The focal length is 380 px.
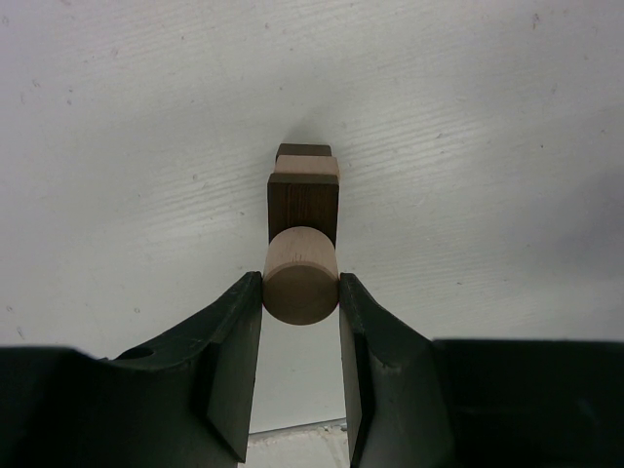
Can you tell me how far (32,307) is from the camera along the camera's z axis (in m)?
0.27

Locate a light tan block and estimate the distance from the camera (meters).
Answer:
[310,166], 0.177 meters

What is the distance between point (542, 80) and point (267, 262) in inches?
7.49

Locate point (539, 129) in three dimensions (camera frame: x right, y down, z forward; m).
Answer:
(0.133, -0.065, 0.226)

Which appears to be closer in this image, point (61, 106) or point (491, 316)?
point (61, 106)

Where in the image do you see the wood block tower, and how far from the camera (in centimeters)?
(303,207), 16.1 centimeters

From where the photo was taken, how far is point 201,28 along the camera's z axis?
0.647 feet

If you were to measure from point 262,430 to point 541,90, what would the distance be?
1.085ft

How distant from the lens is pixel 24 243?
0.25 metres

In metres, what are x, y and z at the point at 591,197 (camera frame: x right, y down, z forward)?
(0.178, -0.026, 0.245)

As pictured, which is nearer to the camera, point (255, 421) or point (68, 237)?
point (68, 237)

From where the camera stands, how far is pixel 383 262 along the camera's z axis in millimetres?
262

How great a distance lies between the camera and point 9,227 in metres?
0.24

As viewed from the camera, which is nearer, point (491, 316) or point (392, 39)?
point (392, 39)

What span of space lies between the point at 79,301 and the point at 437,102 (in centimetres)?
27.5

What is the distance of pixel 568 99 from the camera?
21.9 cm

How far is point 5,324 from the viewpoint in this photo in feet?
0.91

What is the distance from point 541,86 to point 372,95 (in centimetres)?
9.8

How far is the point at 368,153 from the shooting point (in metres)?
0.23

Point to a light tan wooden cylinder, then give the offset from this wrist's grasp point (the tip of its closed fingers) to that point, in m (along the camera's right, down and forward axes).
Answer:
[300,278], offset (0.002, -0.009, -0.010)
